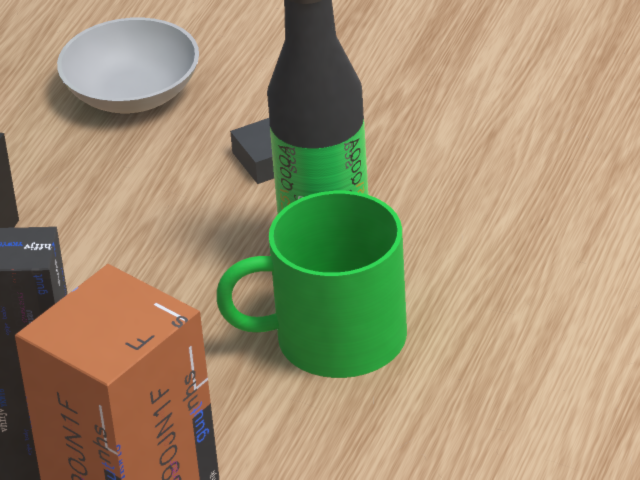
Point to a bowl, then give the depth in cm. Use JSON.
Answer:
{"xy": [128, 64], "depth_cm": 184.6}

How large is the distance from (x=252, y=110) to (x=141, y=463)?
0.491m

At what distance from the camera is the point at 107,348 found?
4.368 ft

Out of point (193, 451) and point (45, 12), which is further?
point (45, 12)

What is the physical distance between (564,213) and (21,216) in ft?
1.213

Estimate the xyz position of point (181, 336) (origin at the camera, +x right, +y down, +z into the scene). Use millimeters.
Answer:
(-74, 52, 1347)

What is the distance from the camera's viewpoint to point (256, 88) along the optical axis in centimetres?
182.2

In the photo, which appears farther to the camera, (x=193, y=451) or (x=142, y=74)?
(x=142, y=74)

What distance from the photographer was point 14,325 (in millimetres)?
1434

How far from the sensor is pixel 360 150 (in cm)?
159.8

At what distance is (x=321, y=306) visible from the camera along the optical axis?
5.068 feet

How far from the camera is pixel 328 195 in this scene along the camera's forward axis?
5.213 ft

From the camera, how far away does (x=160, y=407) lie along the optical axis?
4.451ft

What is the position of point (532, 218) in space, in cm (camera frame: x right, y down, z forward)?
(14.3, -1.4, 169.1)

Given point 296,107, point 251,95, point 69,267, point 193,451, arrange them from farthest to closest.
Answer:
1. point 251,95
2. point 69,267
3. point 296,107
4. point 193,451

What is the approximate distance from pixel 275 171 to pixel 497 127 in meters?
0.223

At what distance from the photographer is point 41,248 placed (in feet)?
4.659

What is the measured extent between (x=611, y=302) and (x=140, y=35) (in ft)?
1.429
